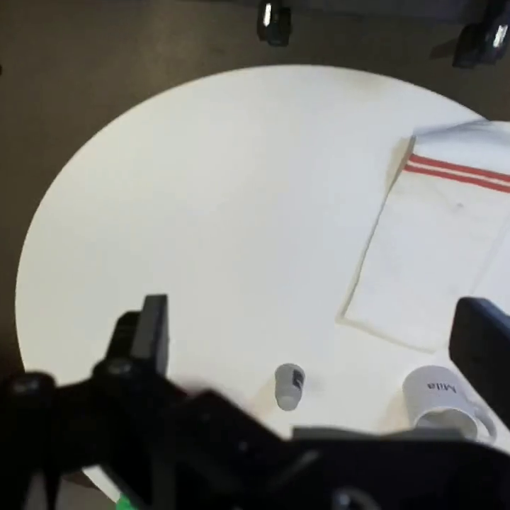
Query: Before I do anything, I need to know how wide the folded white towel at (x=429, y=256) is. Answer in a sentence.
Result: It measures about 15.3 cm.
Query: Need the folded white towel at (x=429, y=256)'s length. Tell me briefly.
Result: close to 32.4 cm
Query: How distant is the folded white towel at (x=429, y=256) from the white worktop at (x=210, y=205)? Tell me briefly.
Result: approx 30.8 cm
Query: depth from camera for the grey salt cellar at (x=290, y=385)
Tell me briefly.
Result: Somewhere near 77.3 cm.
